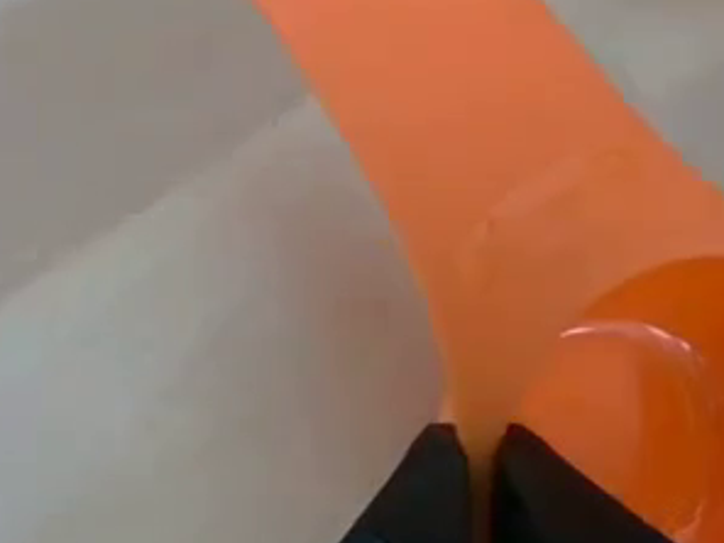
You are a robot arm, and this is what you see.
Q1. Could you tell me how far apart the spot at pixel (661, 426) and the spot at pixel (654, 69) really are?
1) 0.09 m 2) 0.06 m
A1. 1

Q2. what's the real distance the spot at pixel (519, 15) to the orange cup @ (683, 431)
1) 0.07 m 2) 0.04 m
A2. 1

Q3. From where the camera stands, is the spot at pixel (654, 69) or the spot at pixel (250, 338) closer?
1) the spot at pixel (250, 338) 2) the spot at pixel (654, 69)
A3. 1

